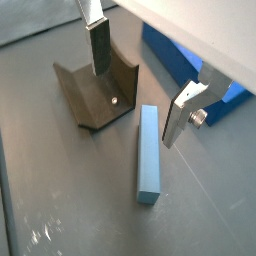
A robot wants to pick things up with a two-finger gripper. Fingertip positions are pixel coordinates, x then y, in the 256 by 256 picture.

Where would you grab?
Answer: [[131, 155], [163, 158]]

